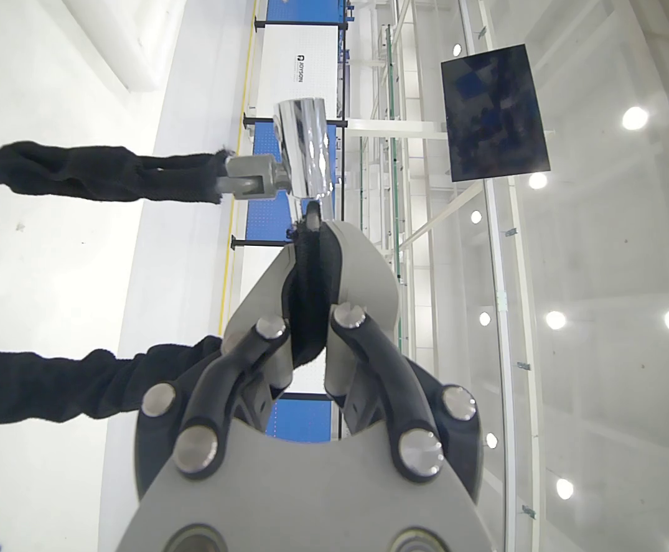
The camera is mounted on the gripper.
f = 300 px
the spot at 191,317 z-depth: 2.1 m
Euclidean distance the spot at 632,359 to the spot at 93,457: 4.6 m
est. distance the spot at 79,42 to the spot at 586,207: 4.6 m
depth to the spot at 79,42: 0.3 m
